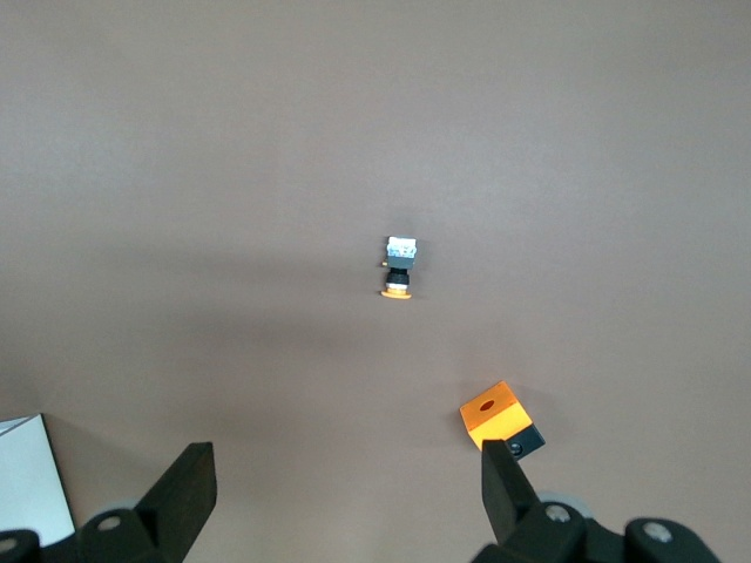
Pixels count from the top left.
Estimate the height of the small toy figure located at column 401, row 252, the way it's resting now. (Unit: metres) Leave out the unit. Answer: 0.028
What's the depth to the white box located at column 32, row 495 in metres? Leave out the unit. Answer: 0.593
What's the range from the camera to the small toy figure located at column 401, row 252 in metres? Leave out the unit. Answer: 0.569
